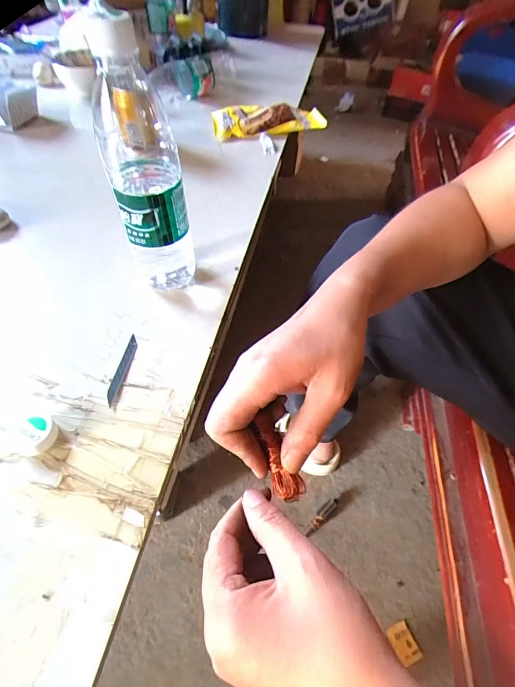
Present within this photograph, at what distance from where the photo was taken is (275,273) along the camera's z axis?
1.025 m

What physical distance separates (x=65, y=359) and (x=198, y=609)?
1.619 feet

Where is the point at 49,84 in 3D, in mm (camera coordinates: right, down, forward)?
(-445, -555, 762)

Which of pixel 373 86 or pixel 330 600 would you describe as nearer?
pixel 330 600

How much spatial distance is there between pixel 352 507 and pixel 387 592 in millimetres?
139

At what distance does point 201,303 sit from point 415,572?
0.609 meters

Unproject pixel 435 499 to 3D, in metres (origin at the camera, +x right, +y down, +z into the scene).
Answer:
(0.280, 0.244, 0.565)

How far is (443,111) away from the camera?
1.033 m

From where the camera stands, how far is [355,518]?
68.2 centimetres

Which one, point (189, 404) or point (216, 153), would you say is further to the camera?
point (216, 153)

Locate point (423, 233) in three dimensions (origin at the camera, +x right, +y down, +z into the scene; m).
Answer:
(0.137, -0.090, 0.293)

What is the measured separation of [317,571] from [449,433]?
0.503m

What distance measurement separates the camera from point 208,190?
0.530m

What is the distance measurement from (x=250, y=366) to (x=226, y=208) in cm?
36.0

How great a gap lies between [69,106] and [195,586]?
3.268 feet

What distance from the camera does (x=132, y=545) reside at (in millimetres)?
253

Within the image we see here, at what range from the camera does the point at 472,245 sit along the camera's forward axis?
0.330 metres

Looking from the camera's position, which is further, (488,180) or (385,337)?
(385,337)

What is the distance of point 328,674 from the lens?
0.505 feet

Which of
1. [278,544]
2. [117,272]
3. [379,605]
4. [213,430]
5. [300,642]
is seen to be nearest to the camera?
[300,642]

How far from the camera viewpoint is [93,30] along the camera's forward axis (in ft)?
0.793

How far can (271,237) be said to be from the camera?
1088 millimetres

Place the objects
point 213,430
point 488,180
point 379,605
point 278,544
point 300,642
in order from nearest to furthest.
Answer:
point 300,642 < point 278,544 < point 213,430 < point 488,180 < point 379,605
